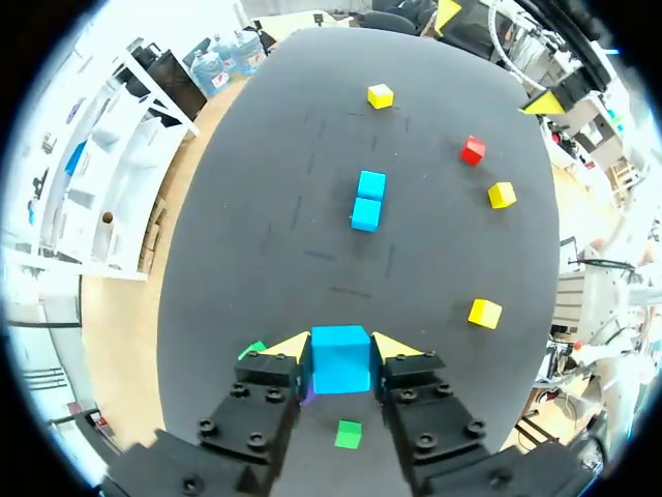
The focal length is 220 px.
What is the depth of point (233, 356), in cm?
25.8
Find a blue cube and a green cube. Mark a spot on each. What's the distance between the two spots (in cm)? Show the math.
Blue cube: at (366, 209), depth ≈ 24.7 cm
Green cube: at (348, 439), depth ≈ 20.6 cm
Offset across the image ≈ 29.3 cm
Depth offset = 24.7 − 20.6 = 4.1 cm
Distance = √(offset across the image² + depth offset²) = √(29.3² + 4.1²) = 29.6 cm
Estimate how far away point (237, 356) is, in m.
0.258
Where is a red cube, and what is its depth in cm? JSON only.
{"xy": [472, 154], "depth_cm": 25.8}
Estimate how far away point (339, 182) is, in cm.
28.5
